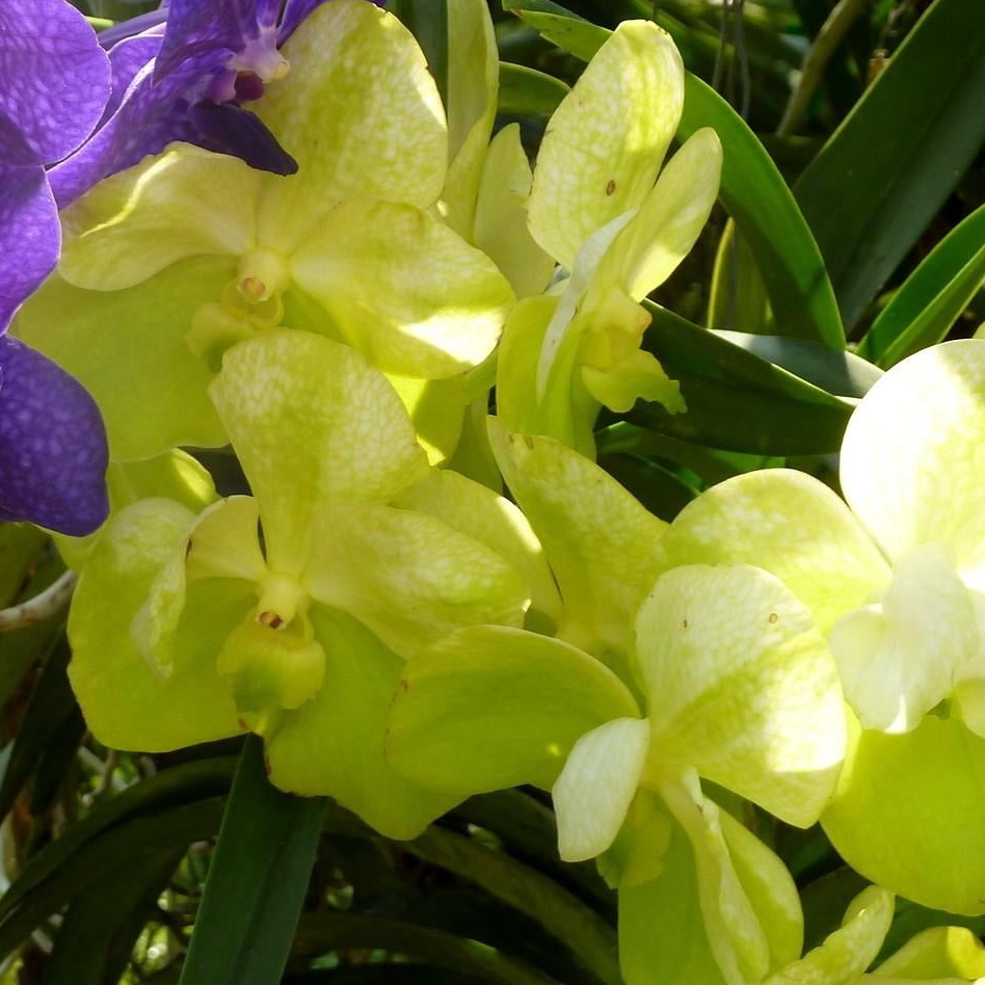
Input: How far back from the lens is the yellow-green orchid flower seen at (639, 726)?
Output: 378mm
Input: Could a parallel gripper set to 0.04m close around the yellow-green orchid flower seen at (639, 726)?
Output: No
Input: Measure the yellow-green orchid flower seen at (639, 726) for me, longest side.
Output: 101mm
